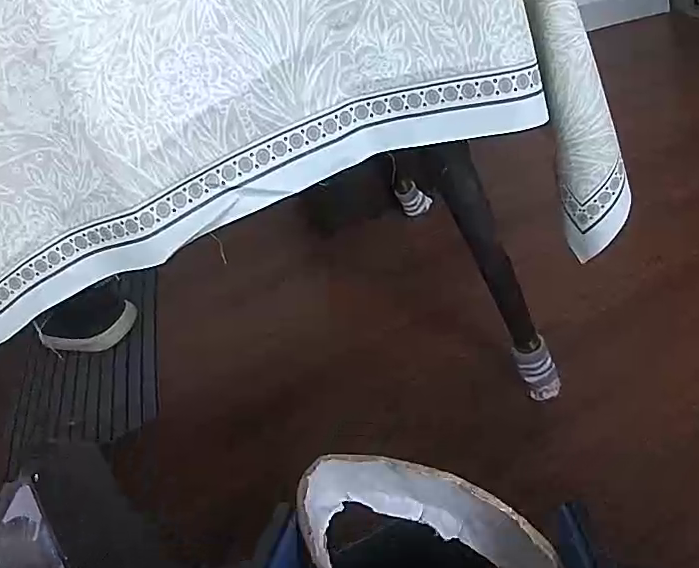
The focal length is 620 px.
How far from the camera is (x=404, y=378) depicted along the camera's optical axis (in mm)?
889

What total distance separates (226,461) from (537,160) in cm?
87.0

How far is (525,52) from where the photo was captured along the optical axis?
42.3 centimetres

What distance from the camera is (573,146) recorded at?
479mm

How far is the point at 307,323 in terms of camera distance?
3.474 feet

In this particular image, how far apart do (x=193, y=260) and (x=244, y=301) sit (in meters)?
0.257

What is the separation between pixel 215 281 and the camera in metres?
1.255

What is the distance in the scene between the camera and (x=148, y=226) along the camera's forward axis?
43.5cm

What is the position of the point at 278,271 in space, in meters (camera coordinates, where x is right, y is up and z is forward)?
(-0.140, 0.026, 1.207)

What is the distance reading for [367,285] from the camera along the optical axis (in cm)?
108.5

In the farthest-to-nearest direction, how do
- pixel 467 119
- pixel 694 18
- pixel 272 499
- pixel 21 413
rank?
pixel 694 18
pixel 21 413
pixel 272 499
pixel 467 119

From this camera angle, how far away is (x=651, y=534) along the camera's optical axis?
1.921 ft

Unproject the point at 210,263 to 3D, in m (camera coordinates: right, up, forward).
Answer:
(-0.303, 0.048, 1.316)

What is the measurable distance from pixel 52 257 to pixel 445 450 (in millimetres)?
540

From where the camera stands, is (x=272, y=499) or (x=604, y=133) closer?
(x=604, y=133)

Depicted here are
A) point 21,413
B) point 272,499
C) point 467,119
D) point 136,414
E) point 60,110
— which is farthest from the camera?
point 21,413

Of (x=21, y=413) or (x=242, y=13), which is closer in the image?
(x=242, y=13)

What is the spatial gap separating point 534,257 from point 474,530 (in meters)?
0.942

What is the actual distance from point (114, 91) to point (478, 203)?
15.40 inches

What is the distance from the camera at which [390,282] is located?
1.071 m

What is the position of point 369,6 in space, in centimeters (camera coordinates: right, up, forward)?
(0.9, 20.0, 41.1)

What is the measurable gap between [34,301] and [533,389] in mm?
610

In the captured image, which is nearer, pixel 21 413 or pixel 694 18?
pixel 21 413
